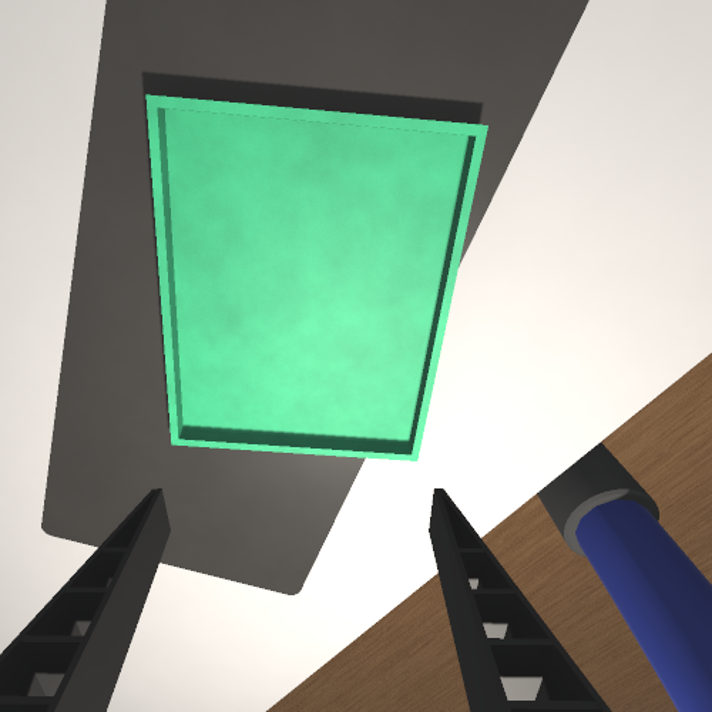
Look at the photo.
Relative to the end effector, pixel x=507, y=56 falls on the right.
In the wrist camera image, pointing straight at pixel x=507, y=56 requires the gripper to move up.
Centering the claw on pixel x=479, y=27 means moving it 4.1in right and 6.3in up.
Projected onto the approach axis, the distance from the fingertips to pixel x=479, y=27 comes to 10.7in.
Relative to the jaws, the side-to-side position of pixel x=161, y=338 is 5.1in left.
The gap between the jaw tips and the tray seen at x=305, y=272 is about 10.4in.
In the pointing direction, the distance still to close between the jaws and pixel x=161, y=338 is 10.4in.
